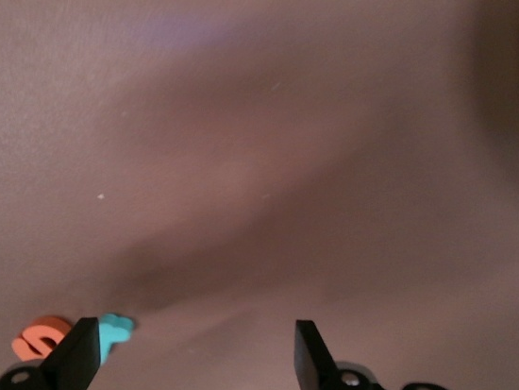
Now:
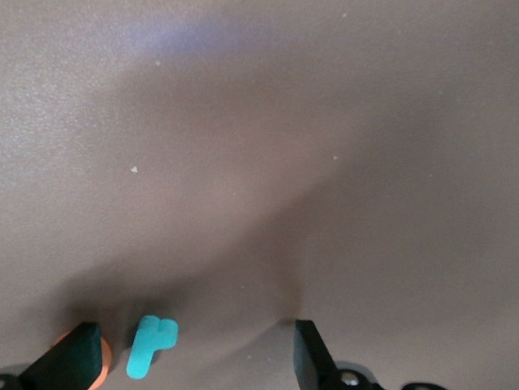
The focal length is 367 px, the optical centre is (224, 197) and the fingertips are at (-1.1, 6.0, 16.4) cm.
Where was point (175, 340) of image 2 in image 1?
[130, 334]
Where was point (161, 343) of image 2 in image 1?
[118, 337]
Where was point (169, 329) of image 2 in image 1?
[124, 325]
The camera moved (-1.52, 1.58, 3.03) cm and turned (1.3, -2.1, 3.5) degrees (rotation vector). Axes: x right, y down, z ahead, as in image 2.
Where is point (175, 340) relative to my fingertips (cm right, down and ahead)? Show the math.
In image 1: (130, 334)
Lens distortion: small
Without the rotation = (130, 334) rotated by (-1.3, 2.1, -3.5) degrees = (152, 347)
Disparity in x = 152 - 175 = -23 px
Pixels from centre = 152 - 224 = -72 px
Depth = (focal length * move right - pixels from centre * move ahead) / disparity = (367 * (-1.52) - (-72) * 3.03) / (-23) = (-557.84 - (-218.16)) / (-23) = -339.68 / (-23) = 14.8 cm
Right of the camera = (x - centre x) * depth / focal length = (175 - 224) * 14.8 / 367 = -2.0 cm
Down from the camera = (y - centre y) * depth / focal length = (340 - 197) * 14.8 / 367 = 5.8 cm
Offset = (right, down, depth) - fingertips = (-2.0, 5.8, 14.8) - (-1.1, 6.0, 16.4) = (-0.9, -0.2, -1.6) cm
Between the fingers? yes
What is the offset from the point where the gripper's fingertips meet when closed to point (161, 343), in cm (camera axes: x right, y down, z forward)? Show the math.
In image 1: (118, 337)
Lens distortion: small
Without the rotation = (118, 337) rotated by (-1.3, 2.1, -3.5) degrees = (140, 351)
Disparity in x = 140 - 161 = -21 px
Pixels from centre = 140 - 224 = -84 px
Depth = (focal length * move right - pixels from centre * move ahead) / disparity = (367 * (-1.52) - (-84) * 3.03) / (-21) = (-557.84 - (-254.52)) / (-21) = -303.32 / (-21) = 14.4 cm
Right of the camera = (x - centre x) * depth / focal length = (161 - 224) * 14.4 / 367 = -2.5 cm
Down from the camera = (y - centre y) * depth / focal length = (343 - 197) * 14.4 / 367 = 5.7 cm
Offset = (right, down, depth) - fingertips = (-2.5, 5.7, 14.4) - (-1.1, 6.0, 16.4) = (-1.4, -0.3, -2.0) cm
Between the fingers? yes
